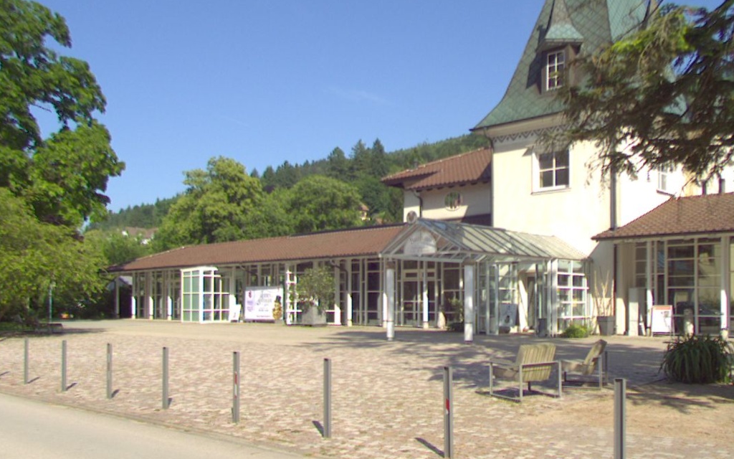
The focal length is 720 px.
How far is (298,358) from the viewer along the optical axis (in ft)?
56.9

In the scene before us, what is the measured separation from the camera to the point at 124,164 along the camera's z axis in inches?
1821

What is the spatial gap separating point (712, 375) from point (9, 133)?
1612 inches

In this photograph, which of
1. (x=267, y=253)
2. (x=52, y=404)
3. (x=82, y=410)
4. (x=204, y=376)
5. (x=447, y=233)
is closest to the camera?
(x=82, y=410)

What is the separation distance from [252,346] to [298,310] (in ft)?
57.5

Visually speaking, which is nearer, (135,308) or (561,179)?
(561,179)

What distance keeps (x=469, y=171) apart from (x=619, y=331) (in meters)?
14.3

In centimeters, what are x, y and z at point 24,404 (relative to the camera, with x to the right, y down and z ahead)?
(-550, 273, 1145)

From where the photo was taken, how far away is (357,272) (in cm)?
3599

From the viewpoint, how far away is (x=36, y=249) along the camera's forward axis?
94.5 ft

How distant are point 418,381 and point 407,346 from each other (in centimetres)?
781

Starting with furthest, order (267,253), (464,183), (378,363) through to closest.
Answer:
(267,253)
(464,183)
(378,363)

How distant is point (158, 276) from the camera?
48.9 metres

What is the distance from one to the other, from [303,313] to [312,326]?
34.1 inches

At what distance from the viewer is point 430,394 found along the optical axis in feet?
35.9

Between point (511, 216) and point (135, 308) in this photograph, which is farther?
point (135, 308)

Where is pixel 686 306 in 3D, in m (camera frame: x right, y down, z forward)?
(11.12, 2.61, 24.49)

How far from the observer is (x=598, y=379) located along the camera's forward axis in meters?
12.1

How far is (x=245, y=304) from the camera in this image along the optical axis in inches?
1560

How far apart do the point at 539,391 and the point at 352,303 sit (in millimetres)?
25181

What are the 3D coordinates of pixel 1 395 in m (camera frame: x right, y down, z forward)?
(-6.60, 2.92, 12.90)

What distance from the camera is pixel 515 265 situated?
24.9 metres

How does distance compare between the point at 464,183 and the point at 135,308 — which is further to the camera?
the point at 135,308
